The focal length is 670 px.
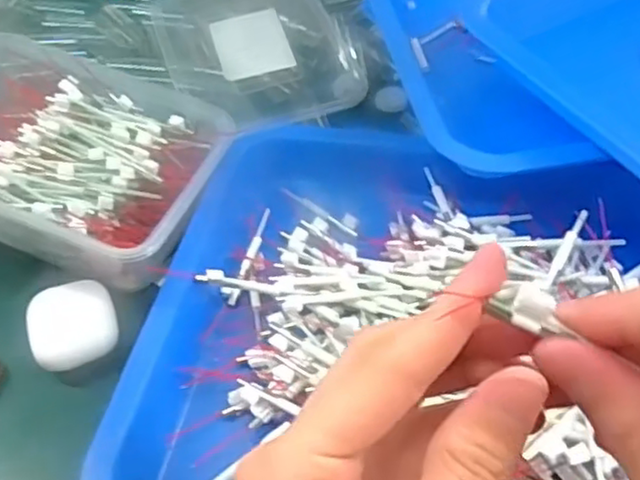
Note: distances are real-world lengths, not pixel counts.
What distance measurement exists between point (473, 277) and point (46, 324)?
9.80 inches

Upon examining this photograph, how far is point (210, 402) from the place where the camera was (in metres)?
0.337

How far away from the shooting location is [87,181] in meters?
0.371

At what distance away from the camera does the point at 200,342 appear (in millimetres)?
347

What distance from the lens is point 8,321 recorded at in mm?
370

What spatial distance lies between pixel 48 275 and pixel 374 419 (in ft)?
1.002

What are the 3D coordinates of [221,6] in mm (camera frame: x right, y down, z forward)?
(-81, -191, 542)

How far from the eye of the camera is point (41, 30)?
0.532 metres

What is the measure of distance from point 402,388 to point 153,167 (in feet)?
0.810

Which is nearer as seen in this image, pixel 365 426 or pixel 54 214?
pixel 365 426

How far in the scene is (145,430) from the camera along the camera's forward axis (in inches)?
11.83

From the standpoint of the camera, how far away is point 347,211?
1.321ft

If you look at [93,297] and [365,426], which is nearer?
[365,426]

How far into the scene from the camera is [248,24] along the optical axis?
1.579 feet

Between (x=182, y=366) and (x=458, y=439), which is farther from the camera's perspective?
(x=182, y=366)

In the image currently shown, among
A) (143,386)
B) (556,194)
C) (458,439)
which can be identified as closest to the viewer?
(458,439)

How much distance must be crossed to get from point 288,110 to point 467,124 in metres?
0.125

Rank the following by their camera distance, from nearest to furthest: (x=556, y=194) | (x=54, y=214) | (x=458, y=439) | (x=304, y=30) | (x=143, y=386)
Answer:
(x=458, y=439)
(x=143, y=386)
(x=54, y=214)
(x=556, y=194)
(x=304, y=30)

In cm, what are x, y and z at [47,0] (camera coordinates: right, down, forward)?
(-23.8, -20.9, 57.3)

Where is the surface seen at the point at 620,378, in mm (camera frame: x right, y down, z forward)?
(68, 32, 156)

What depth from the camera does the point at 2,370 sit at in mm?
348

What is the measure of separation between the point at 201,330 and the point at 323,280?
70mm

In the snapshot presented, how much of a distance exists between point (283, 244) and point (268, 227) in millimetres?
15
